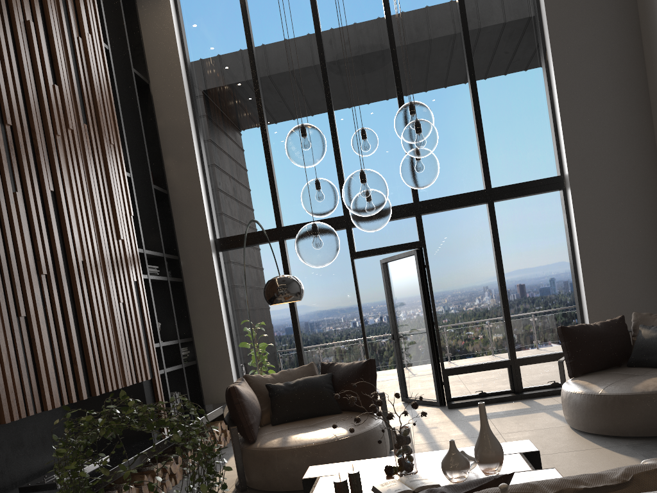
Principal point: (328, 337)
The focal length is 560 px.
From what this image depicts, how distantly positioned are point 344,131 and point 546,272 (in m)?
3.00

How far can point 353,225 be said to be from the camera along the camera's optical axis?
22.6 feet

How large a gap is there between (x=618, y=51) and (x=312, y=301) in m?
4.45

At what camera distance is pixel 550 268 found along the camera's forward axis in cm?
671

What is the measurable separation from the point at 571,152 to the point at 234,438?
16.0 feet

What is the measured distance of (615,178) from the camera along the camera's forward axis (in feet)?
20.7

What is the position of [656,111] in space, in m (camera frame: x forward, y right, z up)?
(6.10, 3.57, 2.46)

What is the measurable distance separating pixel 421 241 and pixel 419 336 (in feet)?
3.98

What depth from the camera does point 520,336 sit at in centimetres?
681

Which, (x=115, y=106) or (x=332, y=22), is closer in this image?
(x=115, y=106)

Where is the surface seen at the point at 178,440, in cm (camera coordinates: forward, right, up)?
(112, -30, -20)

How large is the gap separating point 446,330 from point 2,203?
4896 mm

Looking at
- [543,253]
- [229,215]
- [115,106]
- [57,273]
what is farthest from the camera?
[229,215]

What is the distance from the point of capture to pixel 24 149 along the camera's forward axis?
4.05 meters

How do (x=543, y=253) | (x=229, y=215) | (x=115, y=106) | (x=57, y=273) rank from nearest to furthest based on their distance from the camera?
1. (x=57, y=273)
2. (x=115, y=106)
3. (x=543, y=253)
4. (x=229, y=215)

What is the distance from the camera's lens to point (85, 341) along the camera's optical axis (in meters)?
4.40

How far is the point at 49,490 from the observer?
3.88 meters

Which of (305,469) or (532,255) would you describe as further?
(532,255)

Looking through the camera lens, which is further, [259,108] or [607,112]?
[259,108]

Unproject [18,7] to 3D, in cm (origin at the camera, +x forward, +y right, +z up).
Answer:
(422, -233, 249)

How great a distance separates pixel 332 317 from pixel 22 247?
3.93m

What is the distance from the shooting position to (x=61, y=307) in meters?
4.21

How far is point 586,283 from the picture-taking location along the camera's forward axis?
21.0 ft
